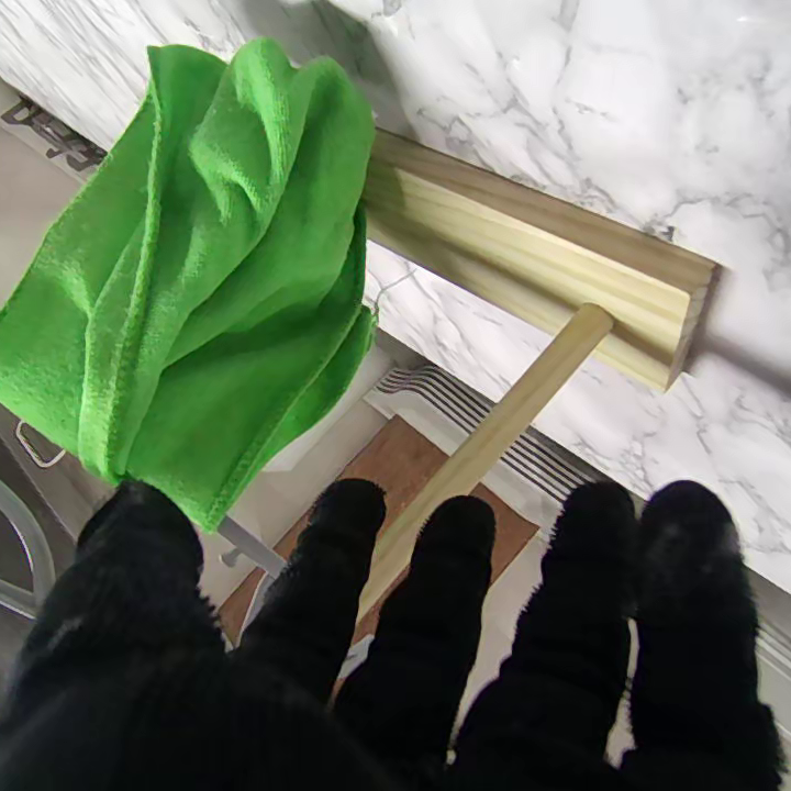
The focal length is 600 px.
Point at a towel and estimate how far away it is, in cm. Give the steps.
Pixel: (174, 344)
Endpoints: (96, 472), (339, 66)
Span in pixels = sqrt((339 - 96)^2 + (472 - 66)^2) = 473 px
True span: about 19.4 cm
Distance from the camera = focal length * true span / span in pixels = 600 * 19.4 / 473 = 24.6 cm
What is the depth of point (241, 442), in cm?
29.0
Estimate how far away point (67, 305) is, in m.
0.27
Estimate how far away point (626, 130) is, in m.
0.18
